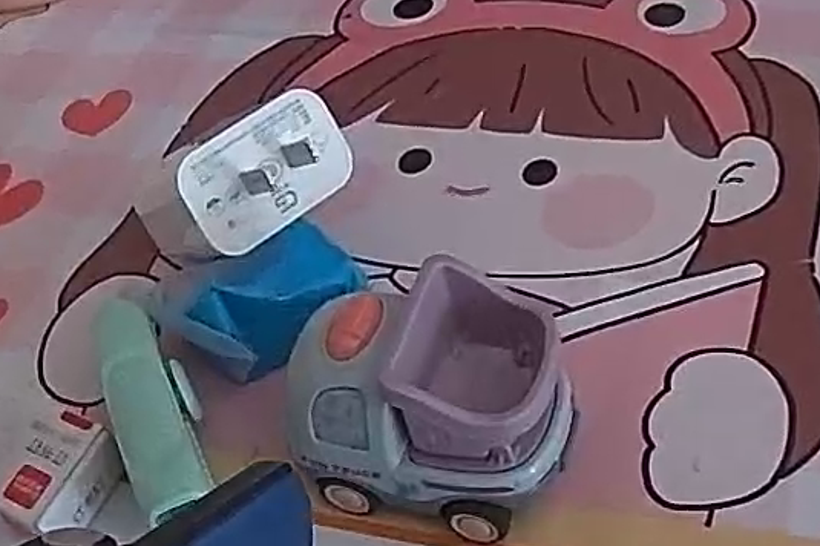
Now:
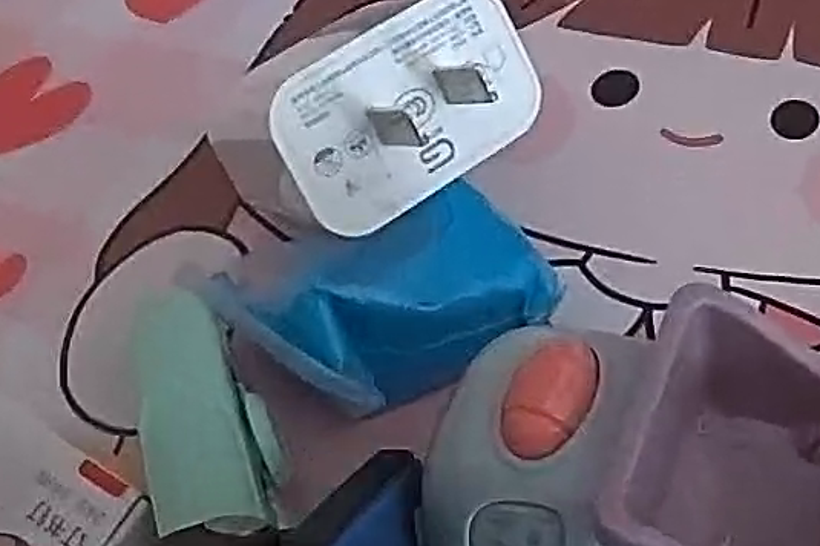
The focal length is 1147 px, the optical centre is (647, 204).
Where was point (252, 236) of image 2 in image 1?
[166, 274]
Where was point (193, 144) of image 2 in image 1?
[122, 216]
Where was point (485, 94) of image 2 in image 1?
[311, 157]
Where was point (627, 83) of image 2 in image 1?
[423, 157]
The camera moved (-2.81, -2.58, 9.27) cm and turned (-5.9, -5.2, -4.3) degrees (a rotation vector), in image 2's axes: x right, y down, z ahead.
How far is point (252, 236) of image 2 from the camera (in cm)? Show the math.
Same point in image 1: (166, 274)
Lens distortion: too large to triangulate
Depth ≈ 20.6 cm
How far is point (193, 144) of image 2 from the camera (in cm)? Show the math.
Same point in image 1: (122, 216)
Lens distortion: too large to triangulate
Depth ≈ 22.4 cm
